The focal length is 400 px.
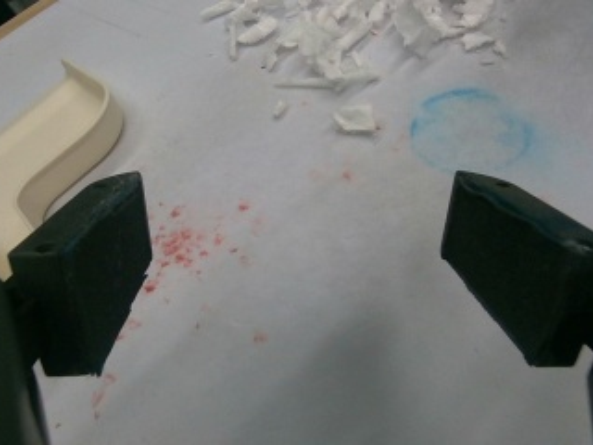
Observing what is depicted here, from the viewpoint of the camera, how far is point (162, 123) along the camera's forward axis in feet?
0.72

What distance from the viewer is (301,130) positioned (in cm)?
19.2

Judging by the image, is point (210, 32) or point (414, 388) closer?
point (414, 388)

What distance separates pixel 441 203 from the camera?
0.15 m

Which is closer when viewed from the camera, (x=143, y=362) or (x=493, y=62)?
(x=143, y=362)

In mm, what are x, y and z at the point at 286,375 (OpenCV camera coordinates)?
(-3, 50, 130)

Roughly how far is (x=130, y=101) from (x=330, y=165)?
0.463 ft

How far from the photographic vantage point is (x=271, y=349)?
13.6cm

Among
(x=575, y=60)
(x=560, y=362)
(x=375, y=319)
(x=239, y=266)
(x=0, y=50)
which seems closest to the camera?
(x=560, y=362)

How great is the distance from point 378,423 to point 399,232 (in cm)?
6.5

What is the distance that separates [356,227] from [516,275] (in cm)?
7.8

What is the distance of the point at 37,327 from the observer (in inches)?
2.69

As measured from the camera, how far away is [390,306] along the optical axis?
13.6cm

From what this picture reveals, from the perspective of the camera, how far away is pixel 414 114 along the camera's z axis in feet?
0.59

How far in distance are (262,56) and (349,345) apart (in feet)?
0.57

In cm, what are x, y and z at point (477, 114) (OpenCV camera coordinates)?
(7.6, -4.6, 17.3)

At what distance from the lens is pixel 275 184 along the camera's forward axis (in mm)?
177
